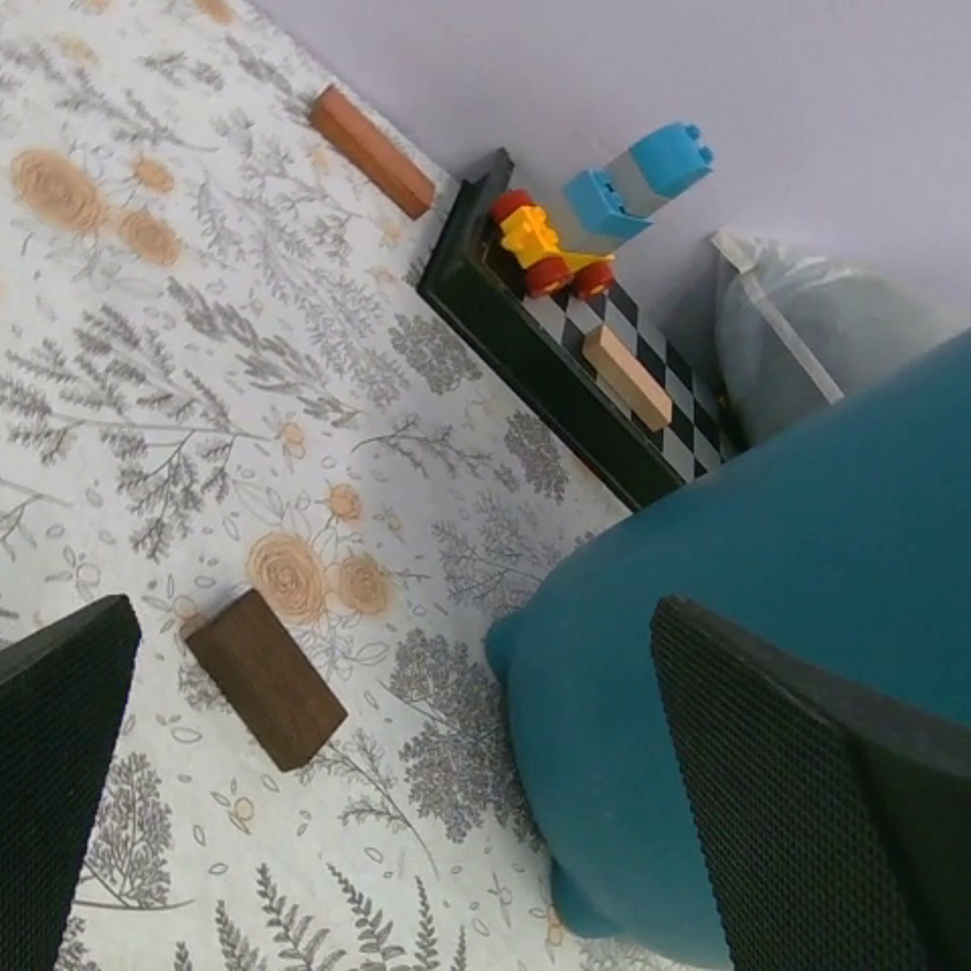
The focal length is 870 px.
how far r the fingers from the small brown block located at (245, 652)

~166 mm.

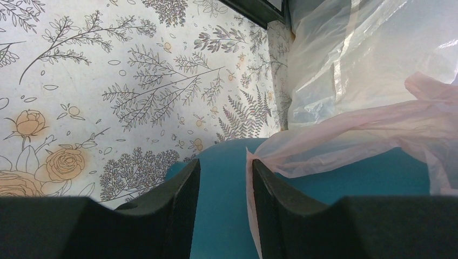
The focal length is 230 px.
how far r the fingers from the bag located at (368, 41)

~340 mm.

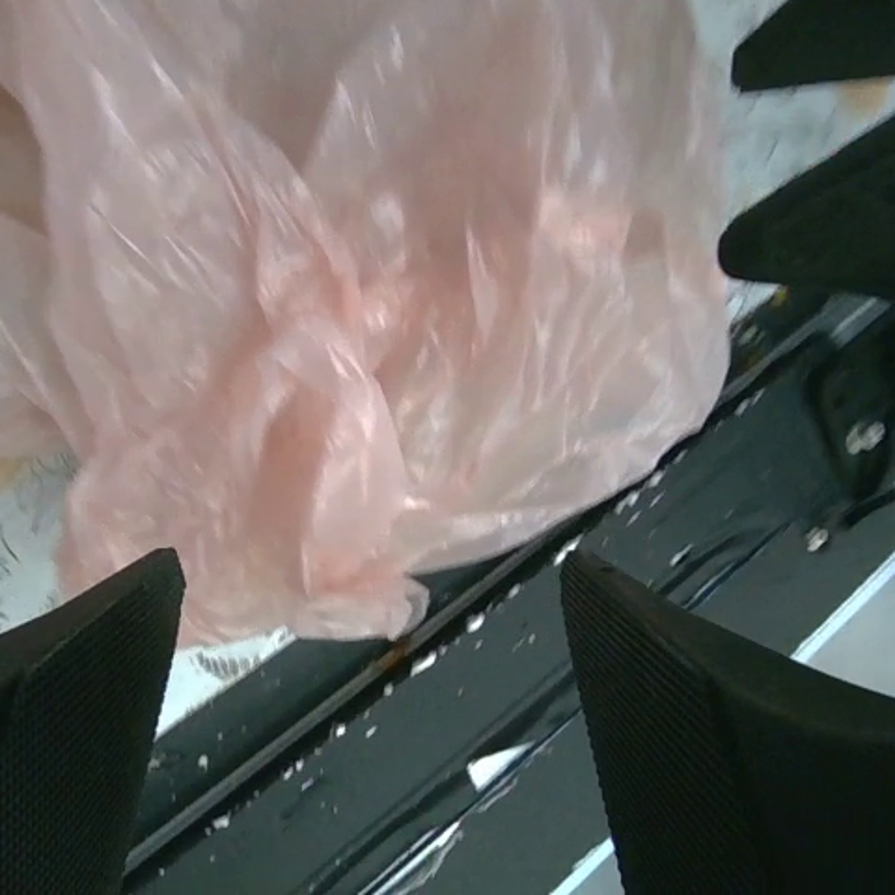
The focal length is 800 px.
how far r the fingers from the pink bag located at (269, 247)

~76 mm.

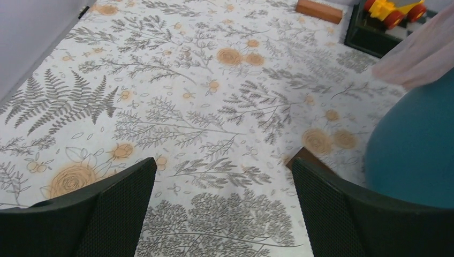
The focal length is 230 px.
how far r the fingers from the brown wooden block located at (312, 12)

~424 mm.

